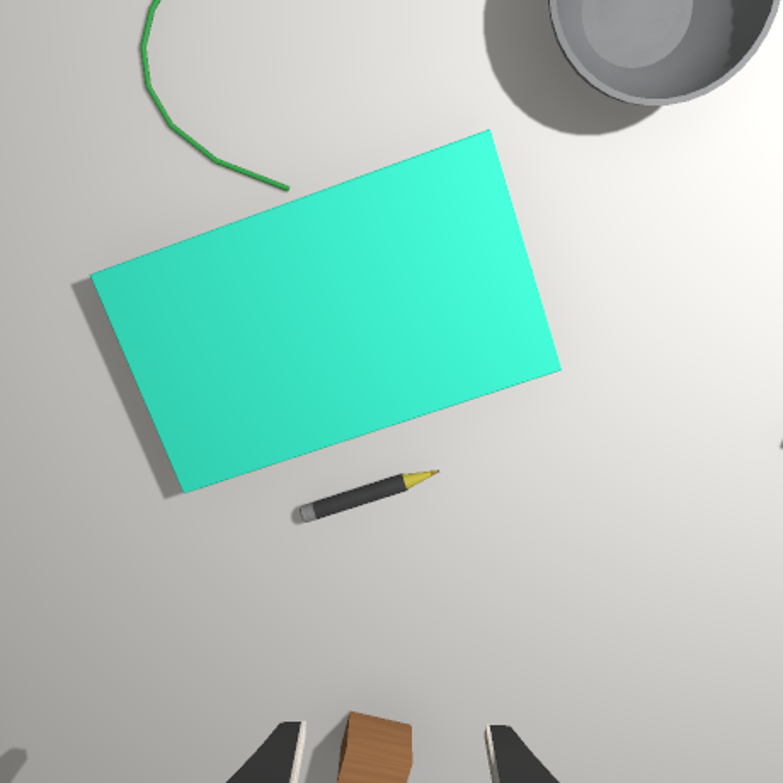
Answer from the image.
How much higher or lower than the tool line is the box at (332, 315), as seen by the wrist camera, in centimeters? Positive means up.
6.9

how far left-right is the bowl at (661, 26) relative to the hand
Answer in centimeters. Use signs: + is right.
13.3

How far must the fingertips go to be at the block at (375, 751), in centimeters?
28.2

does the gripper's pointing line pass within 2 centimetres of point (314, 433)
No

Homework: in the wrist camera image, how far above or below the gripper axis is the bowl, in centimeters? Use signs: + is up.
21.5

